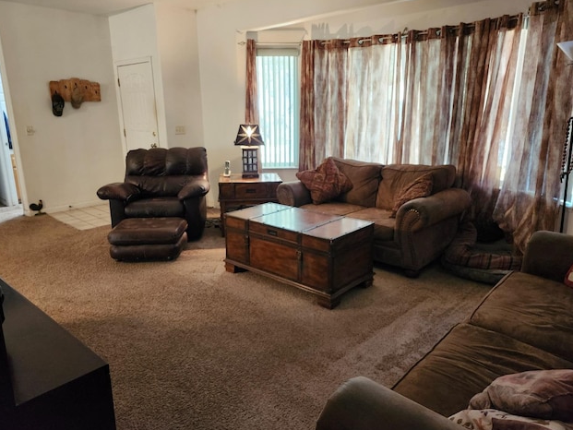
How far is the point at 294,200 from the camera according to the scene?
4191 millimetres

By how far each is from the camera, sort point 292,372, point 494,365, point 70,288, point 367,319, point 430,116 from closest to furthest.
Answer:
point 494,365, point 292,372, point 367,319, point 70,288, point 430,116

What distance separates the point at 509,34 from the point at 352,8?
1507mm

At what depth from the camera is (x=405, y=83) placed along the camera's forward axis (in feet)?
14.1

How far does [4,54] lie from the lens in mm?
5053

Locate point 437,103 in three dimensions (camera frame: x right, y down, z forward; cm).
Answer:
(152, -112, 407)

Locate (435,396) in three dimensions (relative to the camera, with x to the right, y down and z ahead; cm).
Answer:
(51, 62, 140)

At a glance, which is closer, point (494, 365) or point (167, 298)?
point (494, 365)

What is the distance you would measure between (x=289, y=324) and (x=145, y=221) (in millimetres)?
1987

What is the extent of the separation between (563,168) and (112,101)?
5.76 meters

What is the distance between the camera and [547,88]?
10.7 feet

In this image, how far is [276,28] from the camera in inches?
198

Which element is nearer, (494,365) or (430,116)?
(494,365)

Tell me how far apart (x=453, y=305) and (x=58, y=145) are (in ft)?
17.8

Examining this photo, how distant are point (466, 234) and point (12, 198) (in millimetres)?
6215

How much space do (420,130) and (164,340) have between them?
3246 millimetres

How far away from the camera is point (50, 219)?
5387 mm

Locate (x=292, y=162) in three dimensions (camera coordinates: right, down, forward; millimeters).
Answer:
(88, -713, 5544)

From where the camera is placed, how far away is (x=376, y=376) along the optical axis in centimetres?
219

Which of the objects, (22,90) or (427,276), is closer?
(427,276)

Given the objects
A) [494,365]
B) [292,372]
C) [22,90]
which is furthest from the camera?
[22,90]

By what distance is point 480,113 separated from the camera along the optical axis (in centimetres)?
375

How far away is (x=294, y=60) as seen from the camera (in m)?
5.18
